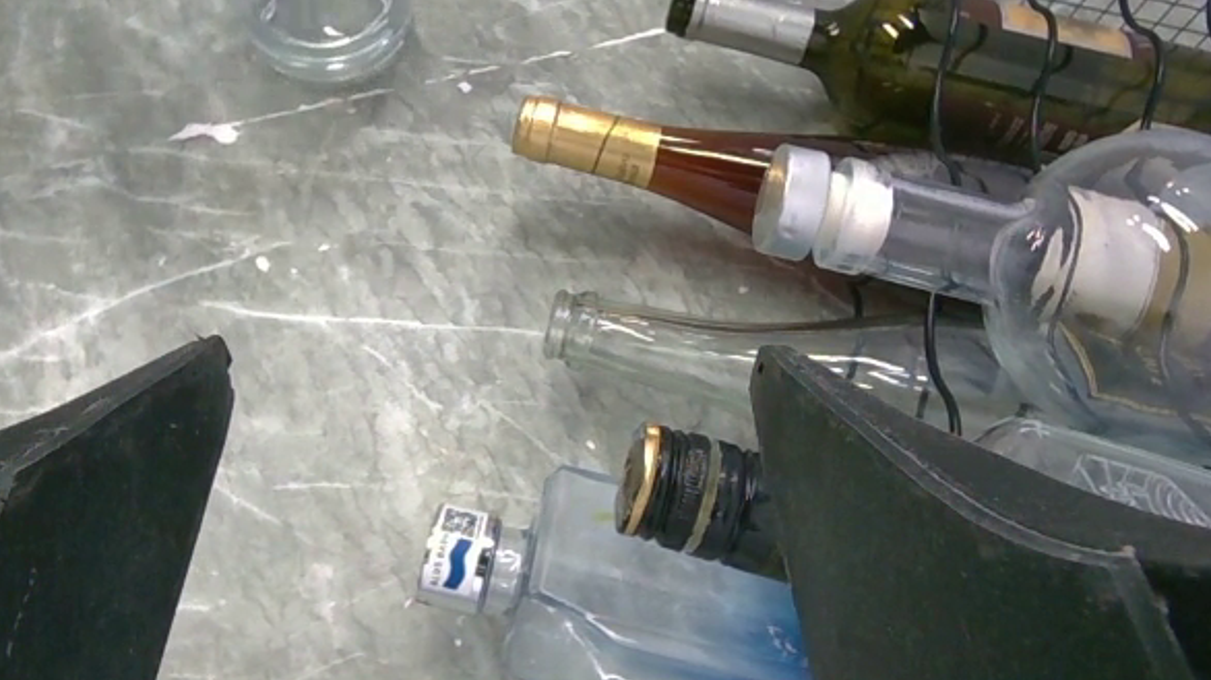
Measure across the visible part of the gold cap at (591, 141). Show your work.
Physical size ~ 6.1 cm
Endpoints: (517, 123), (654, 157)
Size in pixels = sqrt((654 - 517)**2 + (157 - 123)**2) = 141 px
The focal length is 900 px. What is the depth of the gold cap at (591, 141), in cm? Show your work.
Depth = focal length * physical size / size in pixels = 900 * 6.1 / 141 = 38.9 cm
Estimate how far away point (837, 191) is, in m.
0.254
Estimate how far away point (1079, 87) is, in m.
0.402
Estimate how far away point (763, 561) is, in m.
0.212
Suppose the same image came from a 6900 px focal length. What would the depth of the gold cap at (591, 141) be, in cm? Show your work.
Depth = focal length * physical size / size in pixels = 6900 * 6.1 / 141 = 298.5 cm
